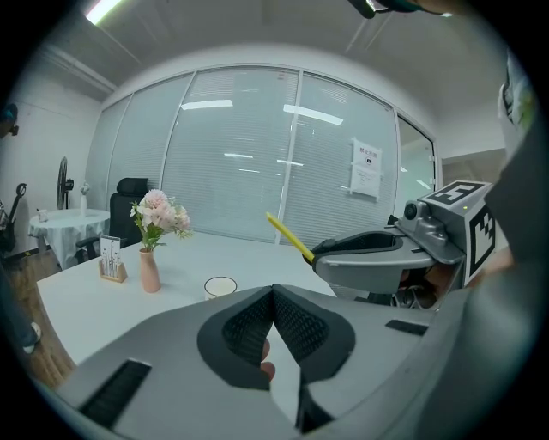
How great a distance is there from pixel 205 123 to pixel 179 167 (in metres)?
0.447

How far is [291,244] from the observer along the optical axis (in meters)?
1.031

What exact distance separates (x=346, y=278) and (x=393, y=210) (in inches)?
59.44

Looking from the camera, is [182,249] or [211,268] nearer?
[211,268]

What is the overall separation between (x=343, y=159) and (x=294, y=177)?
473 millimetres

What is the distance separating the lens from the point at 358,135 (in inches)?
37.56

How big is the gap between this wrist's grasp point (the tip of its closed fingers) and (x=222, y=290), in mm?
275

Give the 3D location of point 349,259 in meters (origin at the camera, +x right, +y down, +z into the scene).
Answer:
(0.062, 0.033, 0.095)

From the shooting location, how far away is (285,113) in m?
0.914

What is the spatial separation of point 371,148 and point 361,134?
0.516 feet

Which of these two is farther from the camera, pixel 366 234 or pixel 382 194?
pixel 382 194

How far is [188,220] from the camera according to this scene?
0.326 meters

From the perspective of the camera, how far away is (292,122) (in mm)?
926

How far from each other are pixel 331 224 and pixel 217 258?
897 millimetres

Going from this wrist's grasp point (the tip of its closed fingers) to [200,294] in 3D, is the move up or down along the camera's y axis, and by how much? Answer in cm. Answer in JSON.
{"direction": "down", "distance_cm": 18.4}

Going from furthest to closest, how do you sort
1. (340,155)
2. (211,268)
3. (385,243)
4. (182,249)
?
(340,155), (182,249), (211,268), (385,243)

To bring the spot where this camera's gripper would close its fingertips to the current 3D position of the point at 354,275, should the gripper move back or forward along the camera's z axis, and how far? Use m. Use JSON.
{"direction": "back", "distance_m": 0.021}

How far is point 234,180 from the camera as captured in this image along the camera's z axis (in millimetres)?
968

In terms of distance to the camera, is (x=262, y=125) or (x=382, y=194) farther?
(x=382, y=194)

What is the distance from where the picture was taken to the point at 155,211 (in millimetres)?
237

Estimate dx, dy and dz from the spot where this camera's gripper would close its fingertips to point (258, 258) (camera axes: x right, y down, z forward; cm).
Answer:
(-9.6, 16.1, 58.7)

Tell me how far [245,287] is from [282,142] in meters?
1.021

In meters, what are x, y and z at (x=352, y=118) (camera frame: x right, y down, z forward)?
(0.746, -0.966, 0.933)

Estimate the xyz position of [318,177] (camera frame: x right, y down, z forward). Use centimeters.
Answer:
(35.8, -34.2, 99.3)

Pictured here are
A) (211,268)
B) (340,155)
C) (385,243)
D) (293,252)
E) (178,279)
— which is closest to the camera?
(385,243)

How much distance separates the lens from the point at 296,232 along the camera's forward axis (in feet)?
3.402

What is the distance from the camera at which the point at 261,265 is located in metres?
0.623
